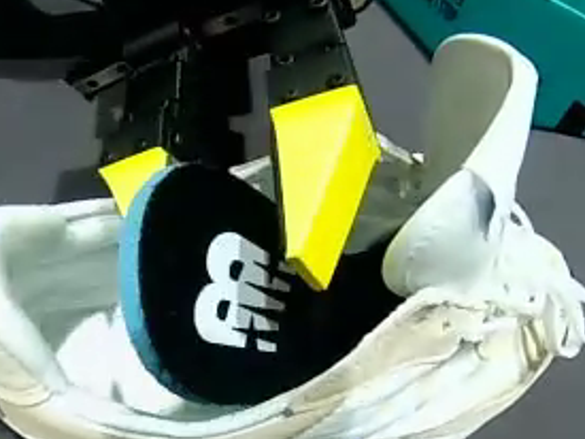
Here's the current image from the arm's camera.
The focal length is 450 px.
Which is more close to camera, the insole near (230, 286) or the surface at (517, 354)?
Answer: insole near (230, 286)
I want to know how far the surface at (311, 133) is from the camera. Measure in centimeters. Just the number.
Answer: 9.9
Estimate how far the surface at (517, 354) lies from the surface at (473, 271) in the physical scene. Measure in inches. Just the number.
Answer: 3.9
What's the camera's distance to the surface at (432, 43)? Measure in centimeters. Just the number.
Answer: 43.3
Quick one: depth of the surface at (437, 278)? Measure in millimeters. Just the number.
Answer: 105
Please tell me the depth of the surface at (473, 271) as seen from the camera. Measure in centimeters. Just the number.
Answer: 11.0
